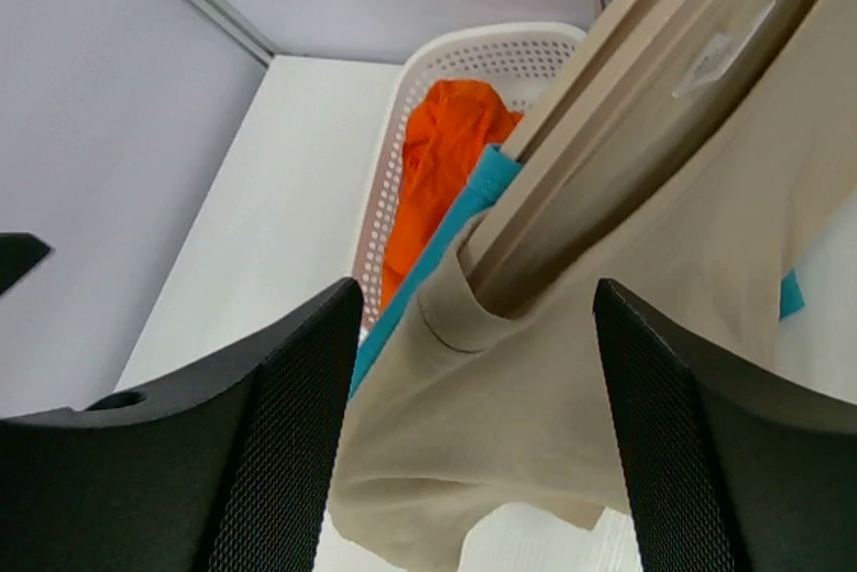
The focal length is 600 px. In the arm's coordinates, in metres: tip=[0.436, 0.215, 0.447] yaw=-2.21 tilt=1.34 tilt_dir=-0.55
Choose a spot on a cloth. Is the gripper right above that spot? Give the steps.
Cloth: pixel (480, 411)
Spot straight below the gripper: (520, 312)
Offset right in the picture ≈ -0.032 m
Offset up in the picture ≈ -0.021 m
Picture right, in the arm's axes = (cos(yaw), sin(yaw)) = (cos(-2.21), sin(-2.21)) = (-0.597, -0.803)
Picture up, in the arm's axes = (-sin(yaw), cos(yaw)) = (0.803, -0.597)
Move = offset right × picture right + offset up × picture up = -0.032 × (-0.597, -0.803) + (-0.021) × (0.803, -0.597) = (0.002, 0.038) m
Target = tip + move = (0.436, 0.215) + (0.002, 0.038) = (0.438, 0.253) m
Distance to move = √(0.002² + 0.038²) = 0.038 m
Lined up (within 0.02 m)? 0.038 ≥ 0.02, so no
